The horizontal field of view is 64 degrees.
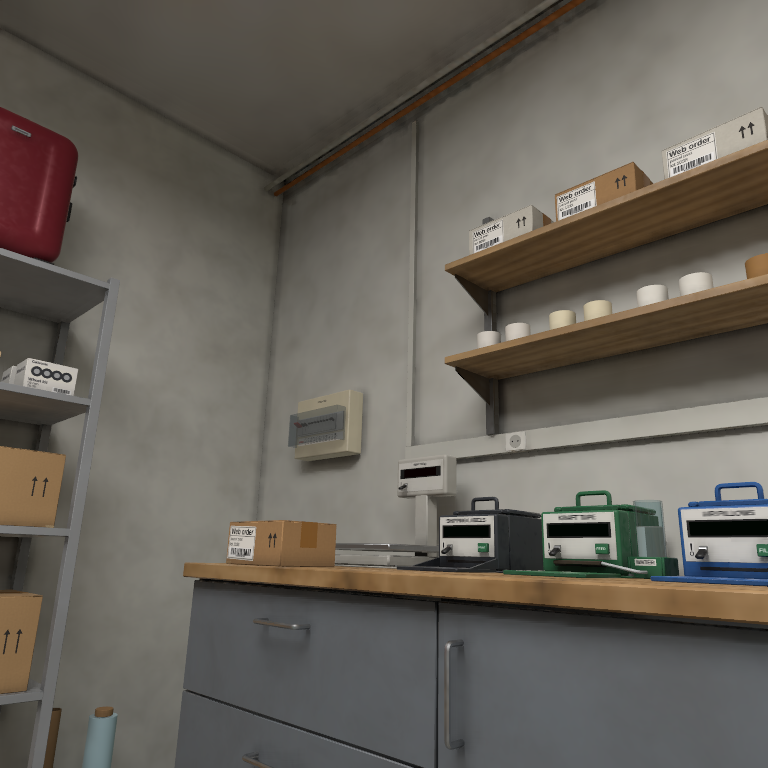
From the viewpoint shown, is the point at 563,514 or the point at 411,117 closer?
the point at 563,514

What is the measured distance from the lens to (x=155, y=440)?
2444mm

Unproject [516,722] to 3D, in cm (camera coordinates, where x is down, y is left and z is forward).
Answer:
(48.0, -18.8, 87.3)

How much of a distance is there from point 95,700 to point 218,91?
237.7 centimetres

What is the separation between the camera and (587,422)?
169.0cm

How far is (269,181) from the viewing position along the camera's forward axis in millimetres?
3106

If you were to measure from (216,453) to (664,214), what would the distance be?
6.310ft

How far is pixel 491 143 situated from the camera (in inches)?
86.72

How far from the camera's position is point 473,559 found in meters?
1.402

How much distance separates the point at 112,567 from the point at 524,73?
7.550ft

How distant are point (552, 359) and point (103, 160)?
1961 millimetres

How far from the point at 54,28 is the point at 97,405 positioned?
4.890 ft

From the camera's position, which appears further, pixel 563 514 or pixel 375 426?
pixel 375 426

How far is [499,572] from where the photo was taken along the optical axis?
1.343m

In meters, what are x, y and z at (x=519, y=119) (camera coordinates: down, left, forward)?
(-0.916, -0.469, 2.133)

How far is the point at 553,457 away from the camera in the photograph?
176.4cm

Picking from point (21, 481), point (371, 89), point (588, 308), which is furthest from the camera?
point (371, 89)

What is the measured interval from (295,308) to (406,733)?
2.118 m

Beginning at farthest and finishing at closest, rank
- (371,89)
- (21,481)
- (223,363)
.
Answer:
(223,363) → (371,89) → (21,481)

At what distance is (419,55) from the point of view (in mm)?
2360

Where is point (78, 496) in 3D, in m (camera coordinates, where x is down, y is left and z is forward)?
(0.324, 0.881, 1.777)

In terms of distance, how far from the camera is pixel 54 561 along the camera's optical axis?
2112 mm

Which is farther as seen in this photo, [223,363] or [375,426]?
[223,363]
